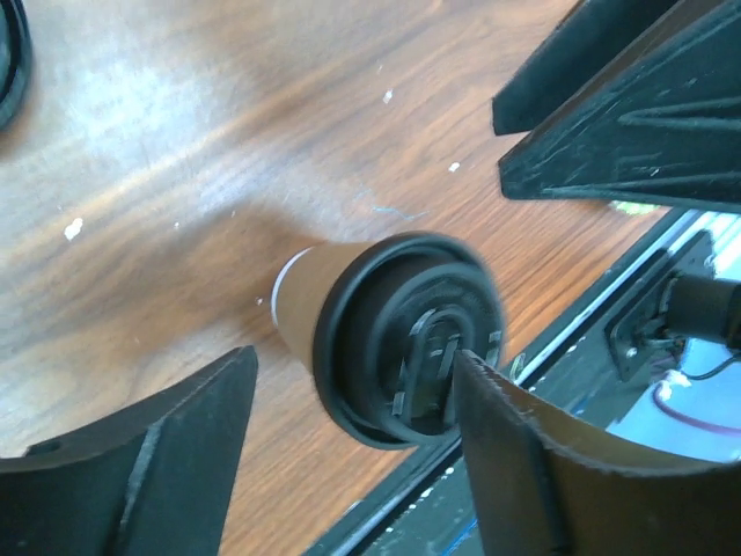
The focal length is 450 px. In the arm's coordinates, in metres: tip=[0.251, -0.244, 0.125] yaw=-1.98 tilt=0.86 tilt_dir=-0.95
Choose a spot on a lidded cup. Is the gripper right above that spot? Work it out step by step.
Lidded cup: at (381, 336)
Where the gripper would land: (336, 346)
Offset right in the picture ≈ 0.012 m
Offset up in the picture ≈ 0.005 m
Picture right, in the arm's axes = (cos(yaw), sin(yaw)) = (cos(-1.98), sin(-1.98)) = (-0.398, -0.917)
Picture up, in the arm's axes = (-sin(yaw), cos(yaw)) = (0.917, -0.398)
Move = offset right × picture right + offset up × picture up = 0.012 × (-0.398, -0.917) + 0.005 × (0.917, -0.398) = (0.000, -0.013) m
Goal = tip + move = (0.251, -0.244) + (0.000, -0.013) = (0.251, -0.257) m
Distance to move = √(0.000² + (-0.013)²) = 0.013 m
Lined up (within 0.02 m)? 0.013 < 0.02, so yes
